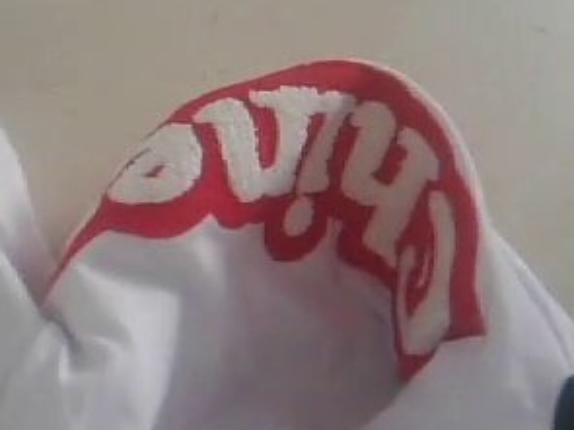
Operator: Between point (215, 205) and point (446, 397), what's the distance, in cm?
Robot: approx. 10.4 cm
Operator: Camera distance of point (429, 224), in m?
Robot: approx. 0.375 m
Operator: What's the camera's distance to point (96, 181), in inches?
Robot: approx. 16.1 in
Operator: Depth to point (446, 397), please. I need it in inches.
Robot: approx. 13.2 in
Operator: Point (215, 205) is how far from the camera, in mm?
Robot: approx. 336 mm
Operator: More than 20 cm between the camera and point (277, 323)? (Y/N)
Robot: Y
